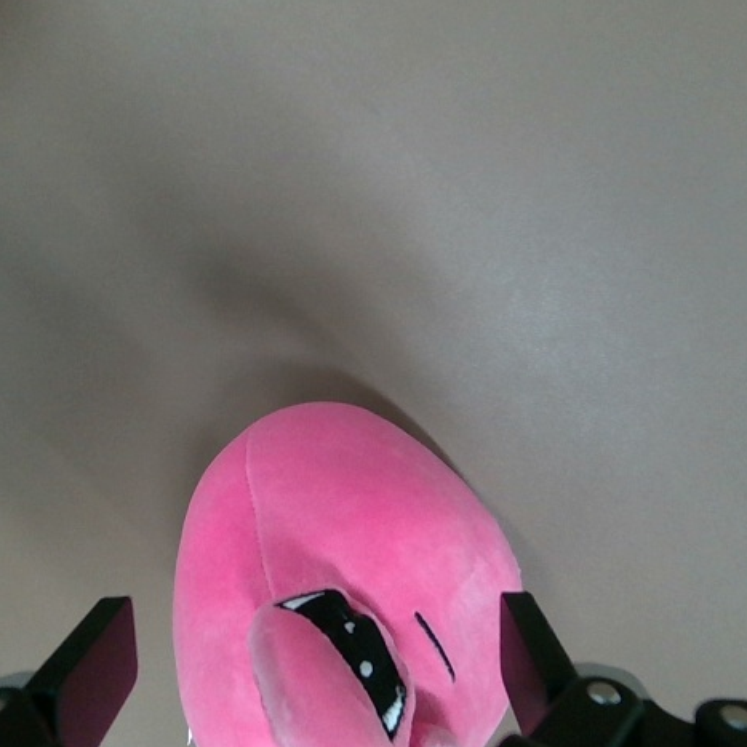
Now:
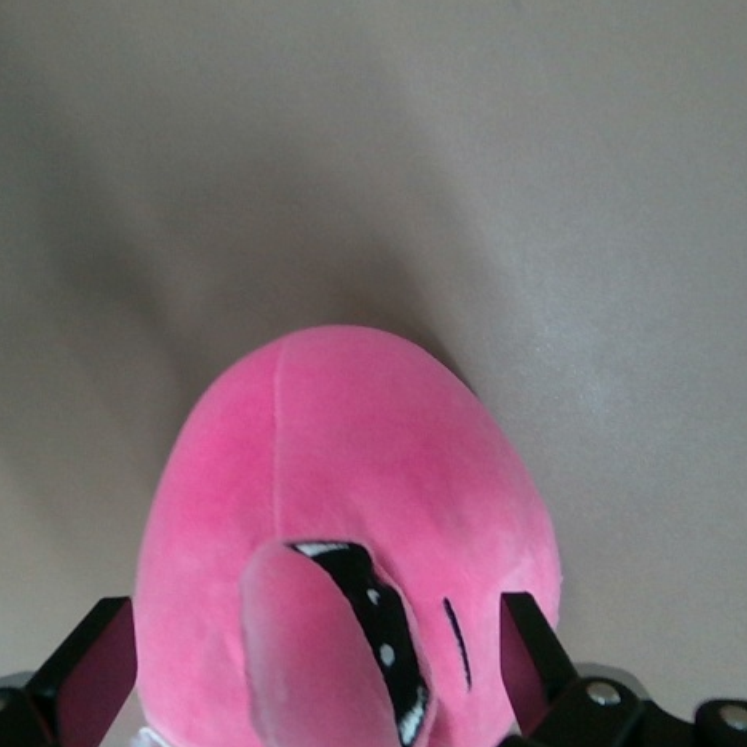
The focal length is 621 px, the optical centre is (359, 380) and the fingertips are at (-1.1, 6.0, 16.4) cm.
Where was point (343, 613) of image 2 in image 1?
[324, 647]
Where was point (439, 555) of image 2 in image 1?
[403, 580]
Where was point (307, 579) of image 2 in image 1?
[293, 628]
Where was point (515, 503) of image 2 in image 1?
[460, 522]
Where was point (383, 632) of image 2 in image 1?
[360, 652]
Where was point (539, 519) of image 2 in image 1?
[485, 527]
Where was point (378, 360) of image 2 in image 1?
[325, 434]
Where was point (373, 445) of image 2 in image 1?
[333, 507]
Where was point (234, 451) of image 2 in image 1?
[226, 536]
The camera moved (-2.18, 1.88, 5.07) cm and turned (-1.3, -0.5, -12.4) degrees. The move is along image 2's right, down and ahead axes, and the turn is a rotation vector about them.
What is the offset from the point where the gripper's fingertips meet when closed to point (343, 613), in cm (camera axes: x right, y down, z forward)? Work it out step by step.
Same point in image 1: (324, 647)
Lens distortion: small
Corrected for the turn = (324, 647) rotated by (1.3, 0.5, 12.4) degrees = (275, 617)
Parallax in x = 275 - 343 = -68 px
Pixels from centre = 275 - 359 = -84 px
Depth = (focal length × move right - pixels from centre × move ahead) / parallax = (621 × (-2.18) - (-84) × 5.07) / (-68) = (-1353.78 - (-425.88)) / (-68) = -927.9 / (-68) = 13.6 cm
Right of the camera = (x - centre x) × depth / focal length = (343 - 359) × 13.6 / 621 = -0.4 cm
Down from the camera = (y - centre y) × depth / focal length = (613 - 380) × 13.6 / 621 = 5.1 cm
Offset = (right, down, depth) - fingertips = (-0.4, 5.1, 13.6) - (-1.1, 6.0, 16.4) = (0.7, -0.9, -2.8) cm
Between the fingers? maybe
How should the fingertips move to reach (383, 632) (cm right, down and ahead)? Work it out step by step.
Same point in image 1: (360, 652)
Lens distortion: small
Corrected for the turn = (360, 652) rotated by (1.3, 0.5, 12.4) degrees = (309, 630)
Parallax in x = 309 - 383 = -74 px
Pixels from centre = 309 - 359 = -50 px
Depth = (focal length × move right - pixels from centre × move ahead) / parallax = (621 × (-2.18) - (-50) × 5.07) / (-74) = (-1353.78 - (-253.5)) / (-74) = -1100.28 / (-74) = 14.9 cm
Right of the camera = (x - centre x) × depth / focal length = (383 - 359) × 14.9 / 621 = 0.6 cm
Down from the camera = (y - centre y) × depth / focal length = (632 - 380) × 14.9 / 621 = 6.0 cm
Offset = (right, down, depth) - fingertips = (0.6, 6.0, 14.9) - (-1.1, 6.0, 16.4) = (1.7, 0.0, -1.5) cm
Between the fingers? yes
